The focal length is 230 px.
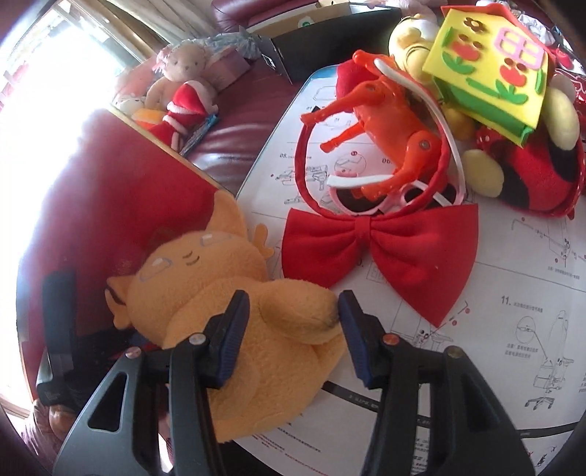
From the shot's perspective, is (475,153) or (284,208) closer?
(475,153)

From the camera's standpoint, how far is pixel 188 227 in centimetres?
26.2

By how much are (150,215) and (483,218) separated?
0.335 meters

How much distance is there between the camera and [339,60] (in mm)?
348

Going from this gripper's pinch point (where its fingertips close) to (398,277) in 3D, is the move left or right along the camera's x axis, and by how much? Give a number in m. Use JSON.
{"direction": "right", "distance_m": 0.073}

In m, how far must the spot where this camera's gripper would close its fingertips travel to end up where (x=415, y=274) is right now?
0.083

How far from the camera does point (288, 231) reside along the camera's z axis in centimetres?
20.7

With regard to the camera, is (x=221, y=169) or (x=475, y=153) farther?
(x=221, y=169)

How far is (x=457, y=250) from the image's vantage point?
0.117 m

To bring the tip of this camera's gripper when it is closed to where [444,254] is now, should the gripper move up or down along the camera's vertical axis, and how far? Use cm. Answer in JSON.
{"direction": "up", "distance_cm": 2.6}

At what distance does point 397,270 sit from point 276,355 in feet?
0.325

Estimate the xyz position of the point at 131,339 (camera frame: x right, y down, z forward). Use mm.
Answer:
(-177, 110, 178)

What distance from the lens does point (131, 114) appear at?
0.527 m

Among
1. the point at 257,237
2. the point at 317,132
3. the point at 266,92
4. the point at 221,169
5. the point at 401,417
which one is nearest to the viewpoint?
the point at 401,417

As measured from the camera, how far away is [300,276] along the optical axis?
19.4cm

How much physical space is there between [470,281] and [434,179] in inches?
3.23

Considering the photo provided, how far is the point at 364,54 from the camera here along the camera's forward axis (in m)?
0.159

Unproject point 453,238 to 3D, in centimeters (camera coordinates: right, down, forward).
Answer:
(10.4, 0.0, 11.9)

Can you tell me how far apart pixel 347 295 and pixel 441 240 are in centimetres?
7.7

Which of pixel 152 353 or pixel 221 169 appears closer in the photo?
pixel 152 353

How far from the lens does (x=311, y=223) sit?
19.2cm

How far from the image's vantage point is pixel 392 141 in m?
0.152

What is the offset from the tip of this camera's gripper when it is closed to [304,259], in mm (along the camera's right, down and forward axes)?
(8, -19, 63)

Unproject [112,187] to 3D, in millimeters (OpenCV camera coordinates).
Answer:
(-189, -53, 172)

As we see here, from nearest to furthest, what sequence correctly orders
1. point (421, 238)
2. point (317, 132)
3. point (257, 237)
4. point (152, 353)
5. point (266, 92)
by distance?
point (152, 353) < point (421, 238) < point (257, 237) < point (317, 132) < point (266, 92)

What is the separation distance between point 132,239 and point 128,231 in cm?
1.0

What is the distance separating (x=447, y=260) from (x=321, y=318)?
0.302 feet
